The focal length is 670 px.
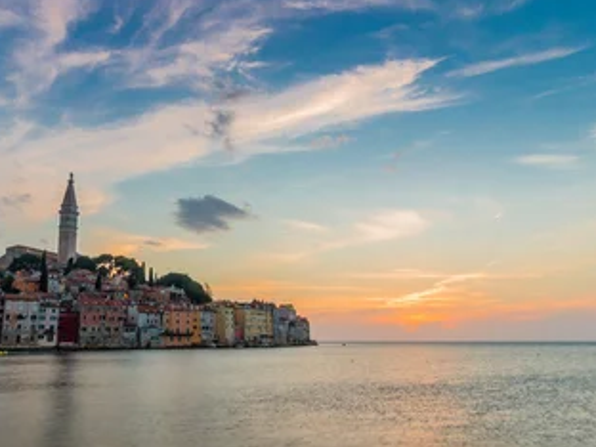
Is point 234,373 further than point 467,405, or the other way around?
point 234,373

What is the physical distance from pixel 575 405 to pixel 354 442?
22.7 m

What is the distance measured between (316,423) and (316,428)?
2.09m

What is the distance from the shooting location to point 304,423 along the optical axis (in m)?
31.5

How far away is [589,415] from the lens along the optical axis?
125 ft

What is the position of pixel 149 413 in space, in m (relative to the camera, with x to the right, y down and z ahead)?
(-7.66, 9.86, 33.77)

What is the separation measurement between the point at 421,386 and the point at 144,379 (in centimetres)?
2423

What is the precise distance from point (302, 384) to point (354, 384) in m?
5.09

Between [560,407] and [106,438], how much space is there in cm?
2831

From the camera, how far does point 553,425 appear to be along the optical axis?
110ft

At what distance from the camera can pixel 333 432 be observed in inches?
1133

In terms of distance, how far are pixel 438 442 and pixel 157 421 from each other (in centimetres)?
1248

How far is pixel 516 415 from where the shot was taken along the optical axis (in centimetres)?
3755

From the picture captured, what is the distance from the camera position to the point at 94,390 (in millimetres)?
46388

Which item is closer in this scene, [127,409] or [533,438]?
[533,438]

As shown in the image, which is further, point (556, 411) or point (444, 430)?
point (556, 411)

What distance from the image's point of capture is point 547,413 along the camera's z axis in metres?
38.7

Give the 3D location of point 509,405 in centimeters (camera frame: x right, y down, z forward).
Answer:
(1251, 1115, 4311)

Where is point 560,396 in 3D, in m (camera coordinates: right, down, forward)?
(18.21, 12.34, 50.89)

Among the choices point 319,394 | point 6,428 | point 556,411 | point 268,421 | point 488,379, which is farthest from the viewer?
point 488,379

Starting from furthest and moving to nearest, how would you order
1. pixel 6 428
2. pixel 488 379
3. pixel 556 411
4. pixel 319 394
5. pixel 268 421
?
pixel 488 379
pixel 319 394
pixel 556 411
pixel 268 421
pixel 6 428

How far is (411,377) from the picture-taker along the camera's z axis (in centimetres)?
7586

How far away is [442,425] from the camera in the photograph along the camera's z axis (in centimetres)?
3295
